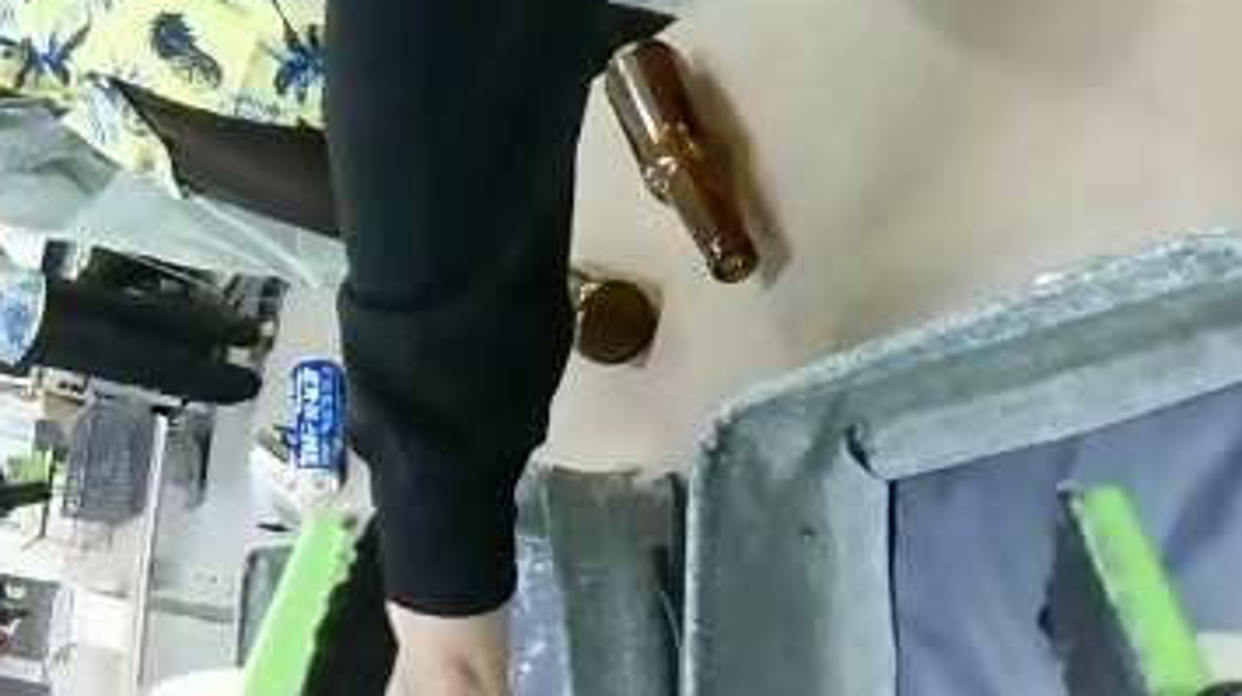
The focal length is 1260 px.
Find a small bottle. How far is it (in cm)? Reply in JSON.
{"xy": [680, 159], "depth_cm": 70.4}
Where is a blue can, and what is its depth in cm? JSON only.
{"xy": [316, 431], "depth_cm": 116.3}
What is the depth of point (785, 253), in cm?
67.1
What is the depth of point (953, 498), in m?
0.512
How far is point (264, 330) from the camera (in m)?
4.891
